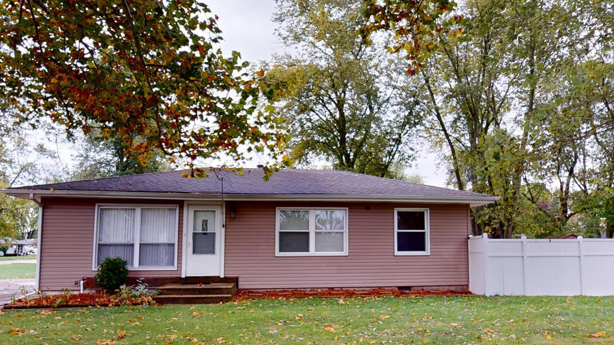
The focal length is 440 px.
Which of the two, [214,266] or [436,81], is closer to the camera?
[214,266]

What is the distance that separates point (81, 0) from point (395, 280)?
935cm

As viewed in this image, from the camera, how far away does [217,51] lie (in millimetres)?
6332

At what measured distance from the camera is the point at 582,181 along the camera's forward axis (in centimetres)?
966

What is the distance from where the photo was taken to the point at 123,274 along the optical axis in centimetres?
1080

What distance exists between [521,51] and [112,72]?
20.5ft

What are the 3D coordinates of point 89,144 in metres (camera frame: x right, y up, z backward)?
(-11.43, 1.43, -24.81)

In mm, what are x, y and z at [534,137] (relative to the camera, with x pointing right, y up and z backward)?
(4003, 619, -7304)

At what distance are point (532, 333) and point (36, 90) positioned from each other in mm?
8305

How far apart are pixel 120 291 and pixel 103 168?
16.3m

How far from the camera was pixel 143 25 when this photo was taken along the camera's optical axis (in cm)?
564

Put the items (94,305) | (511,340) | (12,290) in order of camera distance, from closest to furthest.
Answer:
1. (511,340)
2. (94,305)
3. (12,290)

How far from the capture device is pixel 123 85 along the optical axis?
651cm

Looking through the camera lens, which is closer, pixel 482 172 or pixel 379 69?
pixel 482 172

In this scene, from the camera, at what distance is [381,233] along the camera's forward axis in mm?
11879

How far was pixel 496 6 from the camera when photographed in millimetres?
6519

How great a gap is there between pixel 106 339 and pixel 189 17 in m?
4.64

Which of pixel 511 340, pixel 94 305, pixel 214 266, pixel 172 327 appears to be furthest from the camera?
pixel 214 266

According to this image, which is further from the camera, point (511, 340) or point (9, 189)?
point (9, 189)

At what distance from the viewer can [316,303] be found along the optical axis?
9766 millimetres

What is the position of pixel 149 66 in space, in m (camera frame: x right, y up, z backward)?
(-2.12, 1.42, -6.33)

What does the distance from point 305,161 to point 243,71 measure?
15.6 m

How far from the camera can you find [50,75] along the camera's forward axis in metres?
6.66
